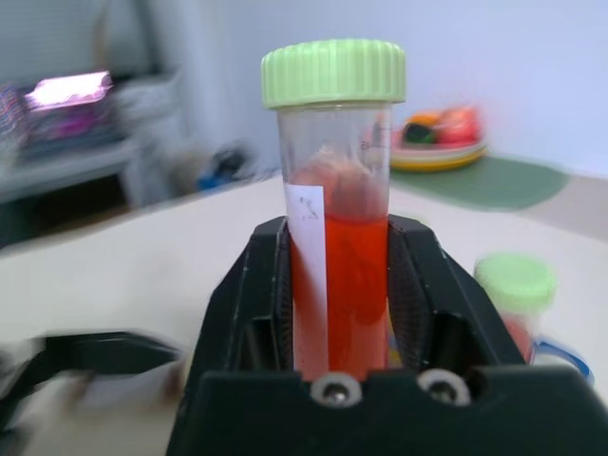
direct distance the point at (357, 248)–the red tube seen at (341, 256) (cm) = 0.4
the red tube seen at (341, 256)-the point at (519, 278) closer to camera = red tube seen at (341, 256)
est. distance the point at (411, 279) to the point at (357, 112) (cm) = 3.5
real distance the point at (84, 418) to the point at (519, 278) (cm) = 29.4
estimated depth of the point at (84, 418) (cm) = 26.7
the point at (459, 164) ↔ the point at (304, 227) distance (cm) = 60.5
